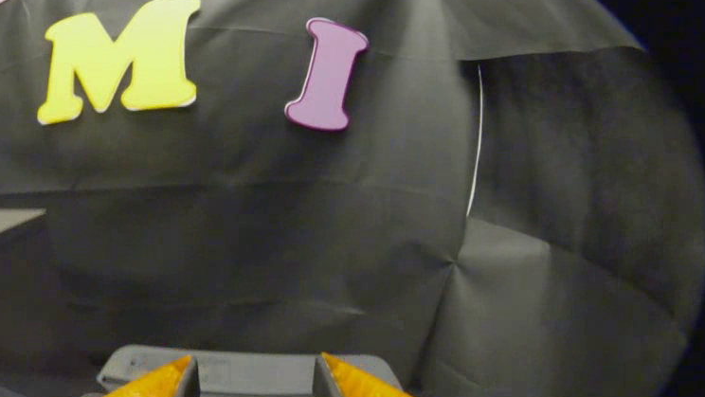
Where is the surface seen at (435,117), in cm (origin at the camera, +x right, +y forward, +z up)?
(16.2, 53.6, 17.1)

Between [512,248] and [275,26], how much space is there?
60.1 centimetres

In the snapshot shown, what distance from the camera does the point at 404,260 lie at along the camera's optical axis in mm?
542

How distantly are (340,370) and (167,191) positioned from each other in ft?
1.412

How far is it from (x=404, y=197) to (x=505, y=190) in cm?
21.1

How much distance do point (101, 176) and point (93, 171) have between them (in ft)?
0.068

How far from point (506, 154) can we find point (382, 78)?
280 millimetres

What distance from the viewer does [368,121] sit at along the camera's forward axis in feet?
1.710

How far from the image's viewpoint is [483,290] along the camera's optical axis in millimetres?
532

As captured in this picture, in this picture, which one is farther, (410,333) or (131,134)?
(410,333)

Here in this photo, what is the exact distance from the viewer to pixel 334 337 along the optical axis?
1.723 feet

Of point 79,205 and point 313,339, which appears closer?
point 79,205

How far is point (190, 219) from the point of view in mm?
438

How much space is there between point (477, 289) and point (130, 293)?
0.646 meters

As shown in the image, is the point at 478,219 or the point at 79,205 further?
the point at 478,219

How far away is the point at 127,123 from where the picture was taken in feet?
1.219

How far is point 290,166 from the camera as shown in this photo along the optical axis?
48.7 cm

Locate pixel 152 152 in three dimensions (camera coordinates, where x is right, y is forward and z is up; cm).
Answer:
(-30.3, 39.9, 9.5)

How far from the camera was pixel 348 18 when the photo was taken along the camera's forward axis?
47.0 cm

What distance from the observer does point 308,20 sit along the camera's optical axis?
44.7cm

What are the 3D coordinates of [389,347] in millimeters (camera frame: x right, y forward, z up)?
(93, 534, -325)
